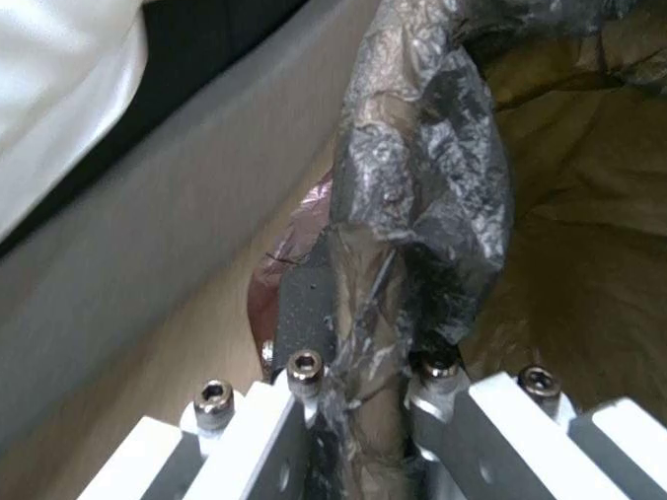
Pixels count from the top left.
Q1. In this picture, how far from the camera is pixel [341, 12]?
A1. 698mm

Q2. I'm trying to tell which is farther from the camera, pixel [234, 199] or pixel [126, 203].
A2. pixel [234, 199]

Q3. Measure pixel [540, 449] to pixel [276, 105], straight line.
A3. 588mm

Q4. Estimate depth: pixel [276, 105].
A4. 632mm

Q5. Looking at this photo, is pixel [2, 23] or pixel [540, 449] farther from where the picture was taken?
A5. pixel [2, 23]

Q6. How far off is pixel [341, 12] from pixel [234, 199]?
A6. 269mm

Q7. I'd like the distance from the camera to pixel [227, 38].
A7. 554mm

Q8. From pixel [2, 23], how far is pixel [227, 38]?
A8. 302mm

